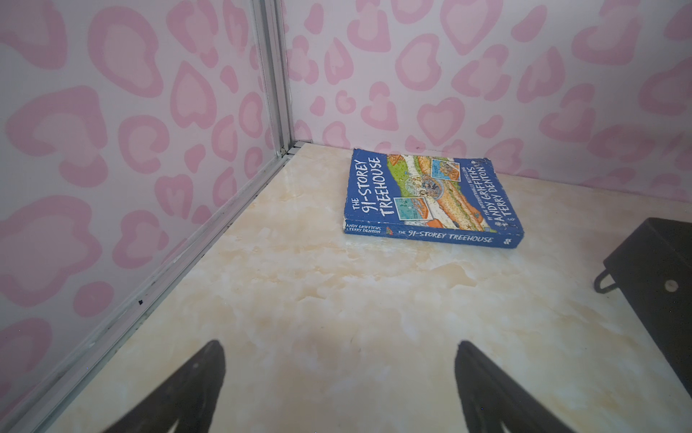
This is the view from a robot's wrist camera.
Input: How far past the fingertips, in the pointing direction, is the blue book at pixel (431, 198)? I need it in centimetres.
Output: Looks like 21.3 cm.
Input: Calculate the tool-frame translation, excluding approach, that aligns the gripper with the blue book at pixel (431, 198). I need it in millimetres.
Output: Move 120 mm to the right and 28 mm down.
